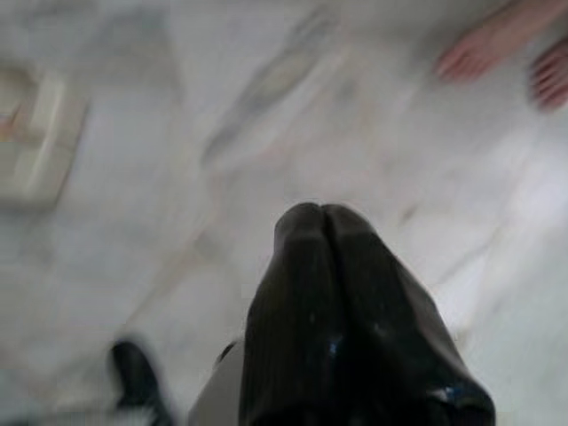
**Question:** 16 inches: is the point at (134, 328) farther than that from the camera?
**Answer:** yep

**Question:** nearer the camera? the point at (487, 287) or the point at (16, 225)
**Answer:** the point at (487, 287)

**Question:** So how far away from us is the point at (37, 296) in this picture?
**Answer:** roughly 28.4 inches

